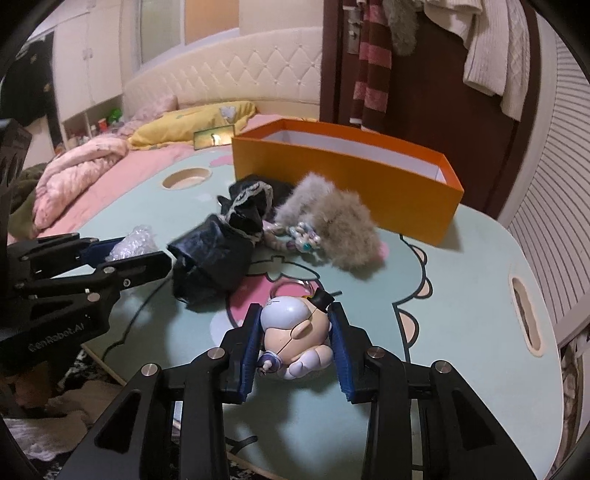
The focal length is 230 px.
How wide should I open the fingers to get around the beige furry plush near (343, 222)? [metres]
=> About 0.041 metres
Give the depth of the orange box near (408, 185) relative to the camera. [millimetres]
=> About 174 millimetres
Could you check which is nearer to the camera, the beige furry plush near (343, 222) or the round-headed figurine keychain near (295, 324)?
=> The round-headed figurine keychain
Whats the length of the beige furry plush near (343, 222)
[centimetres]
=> About 6.0 centimetres
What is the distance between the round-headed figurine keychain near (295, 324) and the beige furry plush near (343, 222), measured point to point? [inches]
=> About 3.4 inches
